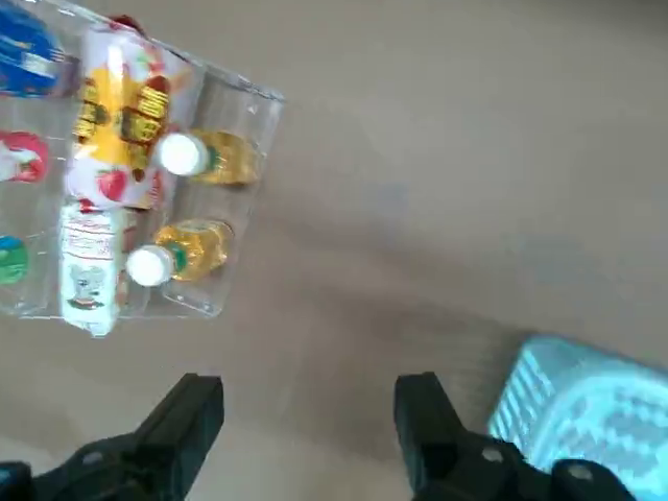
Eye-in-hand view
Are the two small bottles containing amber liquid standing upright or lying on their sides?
Lying on their sides
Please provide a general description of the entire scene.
A clear, compartmented tray at the upper left holds several packaged items, including two small bottles of amber liquid. A light blue basket is at the lower right, and two black gripper fingers extend into view from the bottom. The surface beneath them is plain and greyish-brown.
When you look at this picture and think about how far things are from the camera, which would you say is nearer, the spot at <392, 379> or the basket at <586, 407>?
the basket at <586, 407>
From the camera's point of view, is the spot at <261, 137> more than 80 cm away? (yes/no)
no
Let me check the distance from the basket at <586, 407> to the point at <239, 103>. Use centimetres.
51 cm
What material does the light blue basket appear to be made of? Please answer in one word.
Plastic
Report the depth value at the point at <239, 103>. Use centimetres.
53 cm
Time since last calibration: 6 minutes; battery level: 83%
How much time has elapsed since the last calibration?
6 minutes
